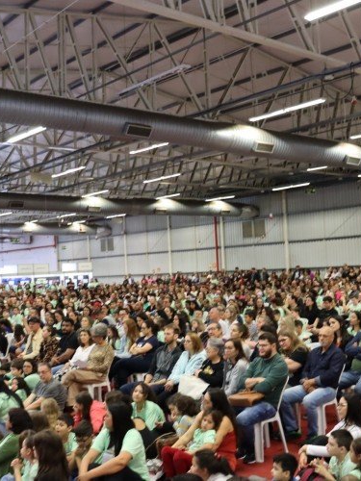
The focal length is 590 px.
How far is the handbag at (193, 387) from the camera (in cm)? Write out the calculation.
Opposite edges: (179, 381), (205, 390)
True span ≈ 30.2 cm
Apparent span = √((205 - 179)² + (390 - 381)²) = 28 px
Distance = focal length · true span / apparent span = 590 · 30.2 / 28 = 636.4 cm
